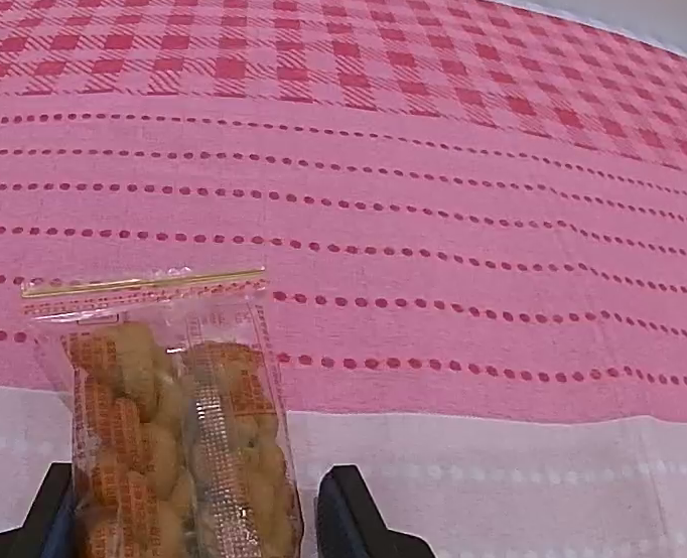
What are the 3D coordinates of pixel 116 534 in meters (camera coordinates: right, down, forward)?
(-0.036, 0.042, 0.090)

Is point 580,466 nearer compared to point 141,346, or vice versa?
point 141,346

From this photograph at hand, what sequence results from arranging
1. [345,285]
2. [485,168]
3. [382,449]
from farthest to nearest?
[485,168] → [345,285] → [382,449]

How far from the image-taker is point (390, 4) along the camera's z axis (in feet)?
1.044

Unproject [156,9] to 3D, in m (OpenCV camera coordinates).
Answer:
(-0.085, -0.134, 0.275)

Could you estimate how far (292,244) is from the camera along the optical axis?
0.176m

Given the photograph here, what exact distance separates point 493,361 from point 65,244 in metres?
0.120

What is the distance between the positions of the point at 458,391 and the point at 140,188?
0.110 meters

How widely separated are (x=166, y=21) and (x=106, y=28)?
0.094ft

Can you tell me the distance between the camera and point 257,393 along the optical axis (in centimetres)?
11.6

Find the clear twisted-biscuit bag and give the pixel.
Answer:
(180, 478)

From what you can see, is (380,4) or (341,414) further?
(380,4)

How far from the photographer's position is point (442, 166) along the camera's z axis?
21.5 centimetres

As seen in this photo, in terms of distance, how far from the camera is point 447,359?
0.157 metres

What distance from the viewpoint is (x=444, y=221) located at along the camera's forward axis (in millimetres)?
195

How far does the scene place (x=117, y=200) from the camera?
176 mm

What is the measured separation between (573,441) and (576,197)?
10.5 cm

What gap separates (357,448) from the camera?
0.135m
